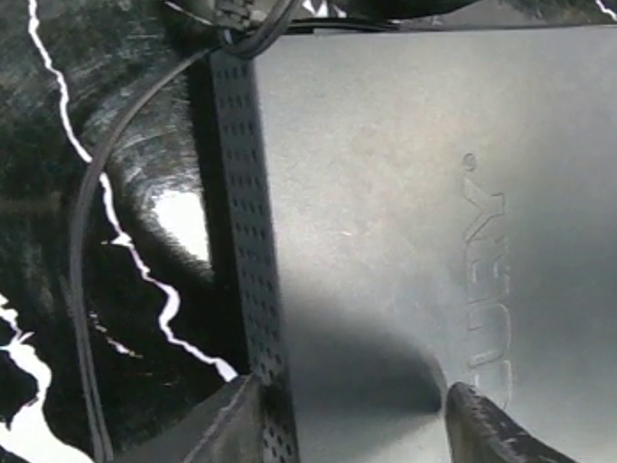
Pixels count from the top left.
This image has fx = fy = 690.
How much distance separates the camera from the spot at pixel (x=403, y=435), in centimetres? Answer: roughly 14.6 centimetres
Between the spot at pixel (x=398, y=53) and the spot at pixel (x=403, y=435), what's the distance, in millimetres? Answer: roughly 79 millimetres
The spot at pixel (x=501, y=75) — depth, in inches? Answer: roughly 5.7 inches
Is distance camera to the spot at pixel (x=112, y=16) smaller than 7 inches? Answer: yep
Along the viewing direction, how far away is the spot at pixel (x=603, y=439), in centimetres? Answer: roughly 17.2 centimetres
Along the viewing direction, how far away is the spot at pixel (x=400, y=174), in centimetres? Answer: roughly 13.8 centimetres
